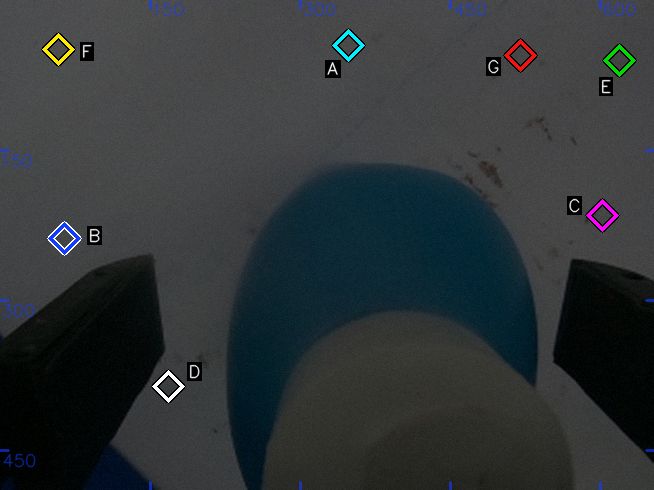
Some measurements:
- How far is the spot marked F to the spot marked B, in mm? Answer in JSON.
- {"estimate_mm": 86}
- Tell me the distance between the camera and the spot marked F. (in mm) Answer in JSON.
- {"estimate_mm": 196}
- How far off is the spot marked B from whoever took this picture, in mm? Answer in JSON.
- {"estimate_mm": 209}
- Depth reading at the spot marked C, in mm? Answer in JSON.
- {"estimate_mm": 220}
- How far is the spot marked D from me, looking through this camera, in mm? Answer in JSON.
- {"estimate_mm": 223}
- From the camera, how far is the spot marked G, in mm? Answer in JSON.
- {"estimate_mm": 208}
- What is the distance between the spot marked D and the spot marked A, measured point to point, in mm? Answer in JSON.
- {"estimate_mm": 188}
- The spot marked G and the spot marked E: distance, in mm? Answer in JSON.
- {"estimate_mm": 48}
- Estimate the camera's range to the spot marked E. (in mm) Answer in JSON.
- {"estimate_mm": 210}
